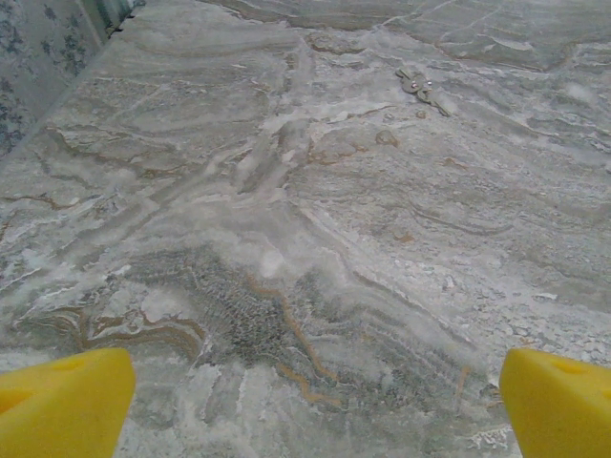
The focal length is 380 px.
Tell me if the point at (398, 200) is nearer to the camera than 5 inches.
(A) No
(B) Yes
(A) No
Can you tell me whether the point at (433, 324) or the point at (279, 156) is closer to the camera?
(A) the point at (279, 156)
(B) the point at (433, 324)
(B) the point at (433, 324)
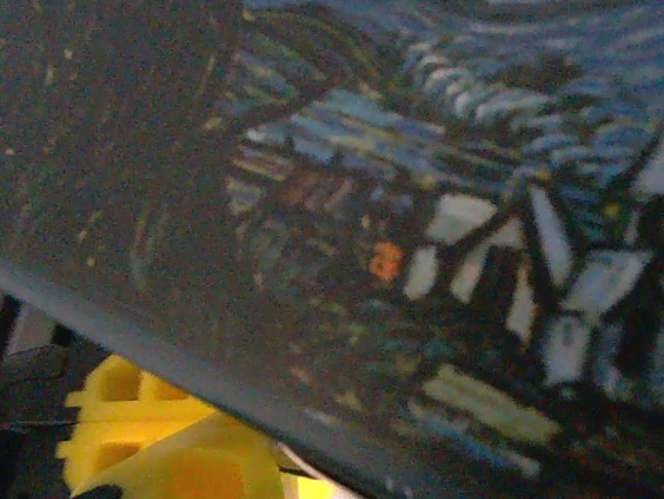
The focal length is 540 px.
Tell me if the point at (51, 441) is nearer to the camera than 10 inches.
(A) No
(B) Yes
(B) Yes
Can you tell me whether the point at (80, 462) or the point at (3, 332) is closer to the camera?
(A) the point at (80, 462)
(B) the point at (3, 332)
(A) the point at (80, 462)
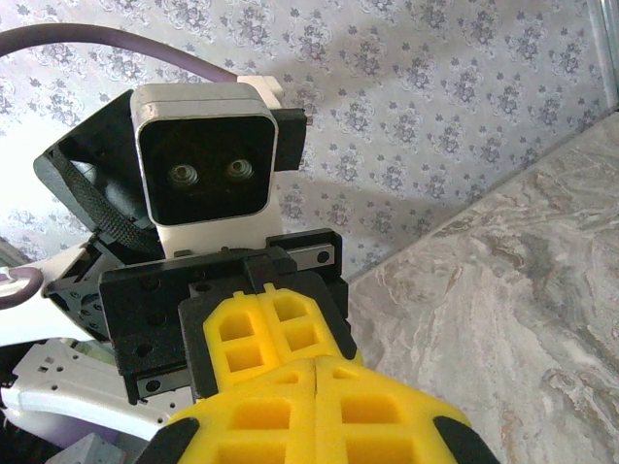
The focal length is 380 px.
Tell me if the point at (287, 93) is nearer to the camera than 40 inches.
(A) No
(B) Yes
(B) Yes
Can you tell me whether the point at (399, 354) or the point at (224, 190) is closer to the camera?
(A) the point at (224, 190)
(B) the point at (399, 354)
(A) the point at (224, 190)
